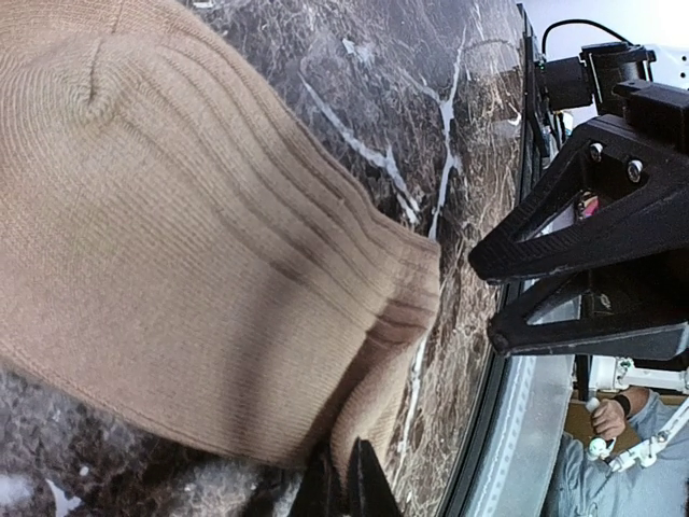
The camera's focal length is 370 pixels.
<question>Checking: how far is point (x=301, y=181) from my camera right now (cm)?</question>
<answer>~9.2 cm.</answer>
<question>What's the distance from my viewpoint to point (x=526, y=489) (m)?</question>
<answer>~0.335 m.</answer>
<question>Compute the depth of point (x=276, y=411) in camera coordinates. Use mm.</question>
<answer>~83 mm.</answer>
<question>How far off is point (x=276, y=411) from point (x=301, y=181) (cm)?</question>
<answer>~5.7 cm.</answer>
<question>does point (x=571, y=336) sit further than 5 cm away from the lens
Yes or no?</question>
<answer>Yes.</answer>
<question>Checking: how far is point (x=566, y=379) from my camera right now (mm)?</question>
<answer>~511 mm.</answer>
